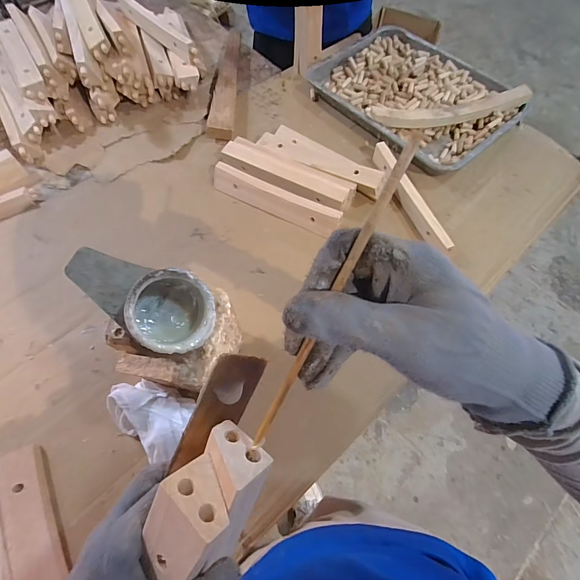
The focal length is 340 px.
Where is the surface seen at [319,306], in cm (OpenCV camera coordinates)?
(1.3, 0.8, 15.6)

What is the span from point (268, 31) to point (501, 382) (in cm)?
109.0

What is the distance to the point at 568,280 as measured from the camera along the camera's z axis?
4.777 feet

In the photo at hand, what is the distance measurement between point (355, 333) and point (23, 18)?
100.0 centimetres

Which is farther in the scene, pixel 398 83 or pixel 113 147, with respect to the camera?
pixel 398 83

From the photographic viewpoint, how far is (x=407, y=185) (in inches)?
23.88

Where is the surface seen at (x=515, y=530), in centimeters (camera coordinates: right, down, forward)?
(69.3, 73.9, 105.9)

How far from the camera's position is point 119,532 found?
19.9 cm

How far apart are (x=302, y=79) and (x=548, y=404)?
824mm

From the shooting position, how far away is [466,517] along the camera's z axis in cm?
109.4

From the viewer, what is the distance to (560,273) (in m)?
1.471

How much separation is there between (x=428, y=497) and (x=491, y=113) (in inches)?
44.03

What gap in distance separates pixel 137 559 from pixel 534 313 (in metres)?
1.602

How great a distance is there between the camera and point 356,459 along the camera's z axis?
3.809 feet

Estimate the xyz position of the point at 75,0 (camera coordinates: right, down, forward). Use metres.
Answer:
(-0.409, -0.552, 0.659)

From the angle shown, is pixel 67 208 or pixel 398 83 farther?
pixel 398 83

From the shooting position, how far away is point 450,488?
1.127 meters

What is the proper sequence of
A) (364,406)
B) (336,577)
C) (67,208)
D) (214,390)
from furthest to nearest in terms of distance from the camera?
(67,208) > (364,406) > (336,577) > (214,390)

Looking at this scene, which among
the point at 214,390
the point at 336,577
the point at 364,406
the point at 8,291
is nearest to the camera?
the point at 214,390

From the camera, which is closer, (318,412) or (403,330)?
(403,330)

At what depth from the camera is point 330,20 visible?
2.749 ft

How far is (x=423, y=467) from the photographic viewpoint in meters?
1.155

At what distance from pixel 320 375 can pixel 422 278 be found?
77mm
